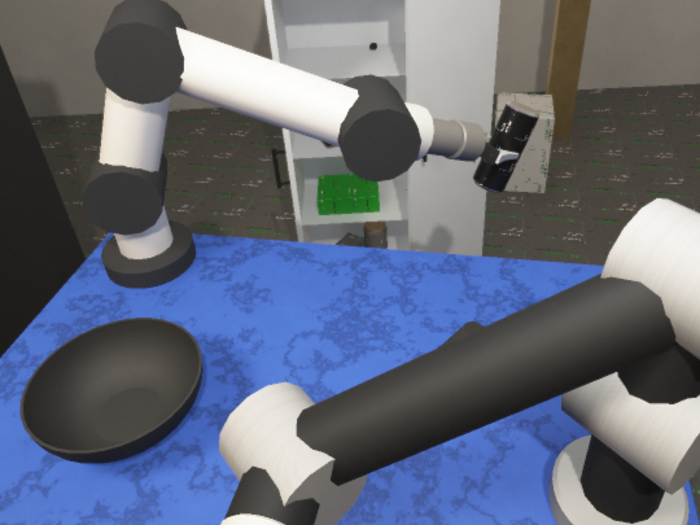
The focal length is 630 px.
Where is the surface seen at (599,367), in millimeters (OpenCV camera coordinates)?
(181, 76, 452)

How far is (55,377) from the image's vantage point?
74.3 centimetres

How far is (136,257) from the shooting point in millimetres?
914

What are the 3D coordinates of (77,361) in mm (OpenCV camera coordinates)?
(-317, 114, 765)

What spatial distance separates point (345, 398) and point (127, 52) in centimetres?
46.8

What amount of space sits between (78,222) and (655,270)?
2.583 m

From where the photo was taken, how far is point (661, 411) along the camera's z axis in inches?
18.41

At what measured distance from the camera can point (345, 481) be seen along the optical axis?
0.542 m

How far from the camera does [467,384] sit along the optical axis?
481 mm

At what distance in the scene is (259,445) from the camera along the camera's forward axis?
54.6cm

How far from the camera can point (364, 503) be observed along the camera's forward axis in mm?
639

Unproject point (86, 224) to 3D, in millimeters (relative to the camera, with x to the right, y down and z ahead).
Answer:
(-1066, -156, 2626)

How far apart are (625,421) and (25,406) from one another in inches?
23.15

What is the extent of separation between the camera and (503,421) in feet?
2.293

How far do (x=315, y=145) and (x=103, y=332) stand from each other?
4.254 ft

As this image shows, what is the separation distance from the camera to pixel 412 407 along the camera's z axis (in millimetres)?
497

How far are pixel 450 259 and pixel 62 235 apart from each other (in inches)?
38.41
